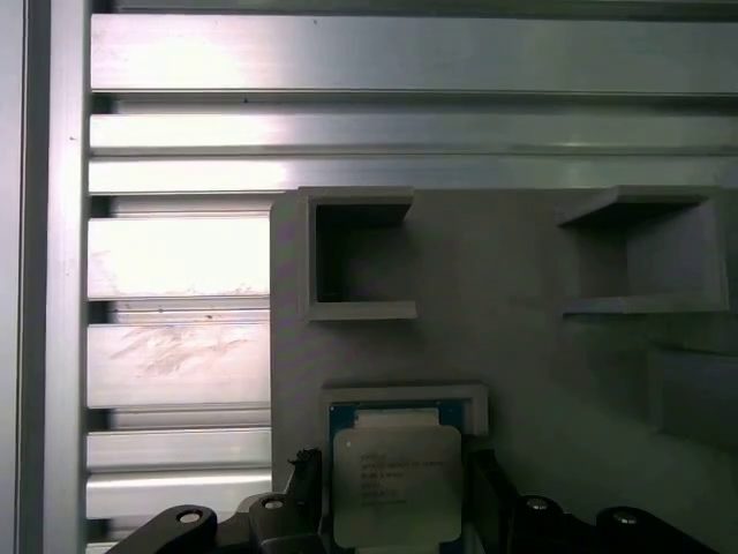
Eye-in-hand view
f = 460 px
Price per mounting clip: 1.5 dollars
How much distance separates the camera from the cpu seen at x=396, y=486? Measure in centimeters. 14.4 cm
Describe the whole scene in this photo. A black robotic gripper reaches in from the bottom edge around a square computer chip with a metal lid. The chip sits by a raised frame on a grey fixture that has several bracket-like walls. The fixture rests on a shiny slatted metal surface.
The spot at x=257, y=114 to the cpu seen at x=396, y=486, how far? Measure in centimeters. 14.4 cm
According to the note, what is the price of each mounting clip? Each mounting clip costs 1.5 dollars.
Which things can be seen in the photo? A processor chip, a black gripper, a grey fixture with raised walls and a slatted metal surface are visible.
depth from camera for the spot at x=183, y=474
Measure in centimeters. 16.9 cm
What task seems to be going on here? Picking up or placing a processor
